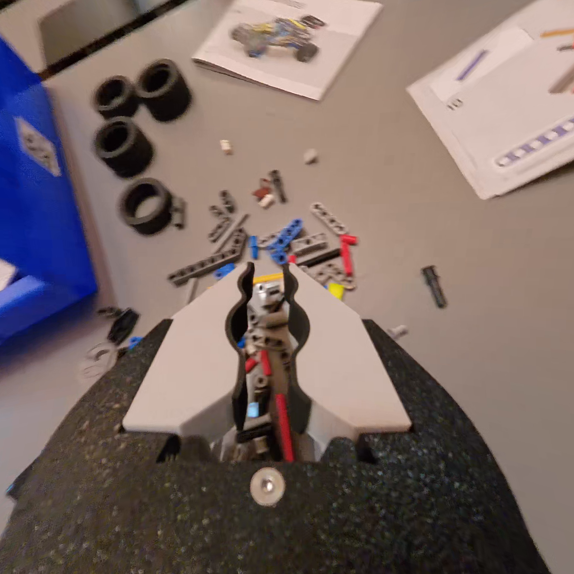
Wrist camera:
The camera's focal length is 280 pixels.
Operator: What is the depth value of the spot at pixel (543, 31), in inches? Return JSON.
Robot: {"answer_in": 7.4}
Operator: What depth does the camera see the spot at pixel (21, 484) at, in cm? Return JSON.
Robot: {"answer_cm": 16.2}
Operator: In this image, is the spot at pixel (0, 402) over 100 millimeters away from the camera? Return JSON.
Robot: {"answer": true}
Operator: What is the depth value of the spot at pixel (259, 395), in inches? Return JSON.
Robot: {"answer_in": 6.4}
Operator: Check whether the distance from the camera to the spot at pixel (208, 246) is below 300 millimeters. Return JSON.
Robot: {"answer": true}
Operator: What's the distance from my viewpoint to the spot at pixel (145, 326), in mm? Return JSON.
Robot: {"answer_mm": 193}
